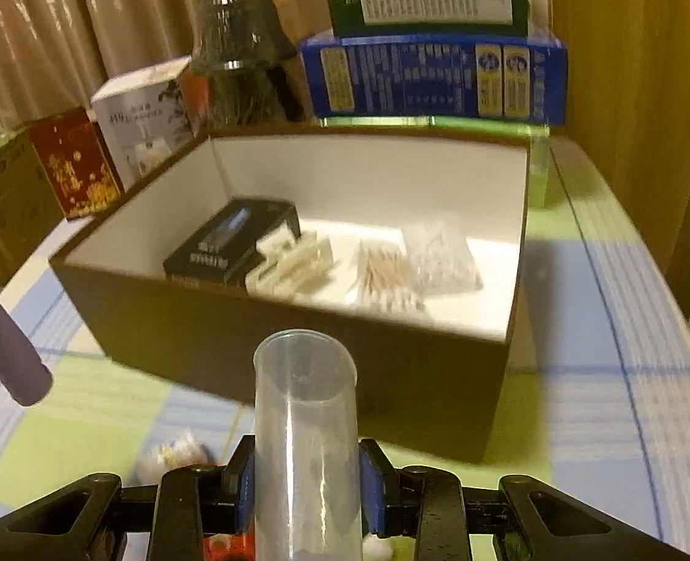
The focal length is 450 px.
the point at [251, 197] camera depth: 20.7 in
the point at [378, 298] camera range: 15.2 in
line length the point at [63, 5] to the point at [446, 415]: 69.9 in
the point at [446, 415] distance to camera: 9.7 in
